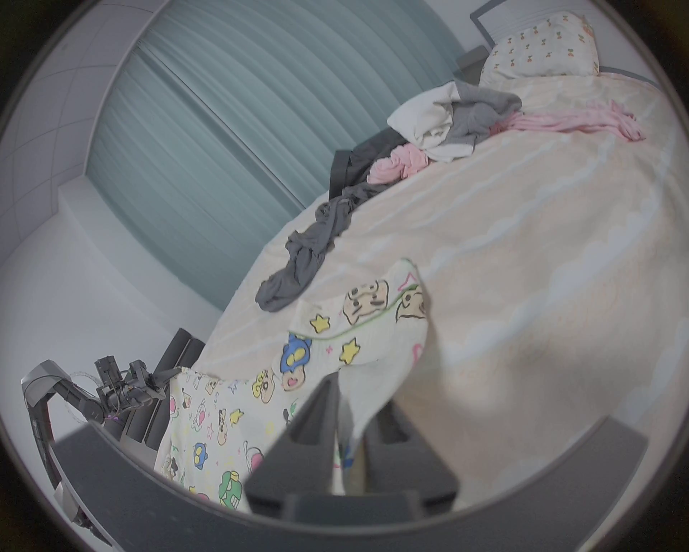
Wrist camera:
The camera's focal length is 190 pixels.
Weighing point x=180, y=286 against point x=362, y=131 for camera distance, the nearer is point x=362, y=131.
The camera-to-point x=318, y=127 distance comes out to 101.5 centimeters.
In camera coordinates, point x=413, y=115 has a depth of 29.2 centimeters.
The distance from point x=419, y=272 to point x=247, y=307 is 47.7 centimeters.
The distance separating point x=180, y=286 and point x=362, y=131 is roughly 232.2 centimeters.
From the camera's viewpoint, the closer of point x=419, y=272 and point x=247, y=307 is point x=419, y=272.
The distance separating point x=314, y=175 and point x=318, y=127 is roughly 33.6 centimeters.
